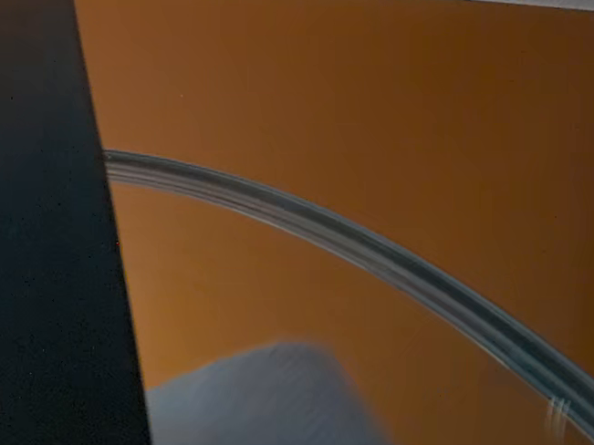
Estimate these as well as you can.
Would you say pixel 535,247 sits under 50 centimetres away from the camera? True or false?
False
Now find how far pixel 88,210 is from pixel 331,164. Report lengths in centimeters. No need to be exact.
63
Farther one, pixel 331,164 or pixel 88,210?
pixel 331,164
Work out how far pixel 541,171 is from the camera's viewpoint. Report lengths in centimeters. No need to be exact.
73
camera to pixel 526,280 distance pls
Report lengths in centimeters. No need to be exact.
73
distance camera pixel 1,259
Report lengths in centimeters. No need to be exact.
8
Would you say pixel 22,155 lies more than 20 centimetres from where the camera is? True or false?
False
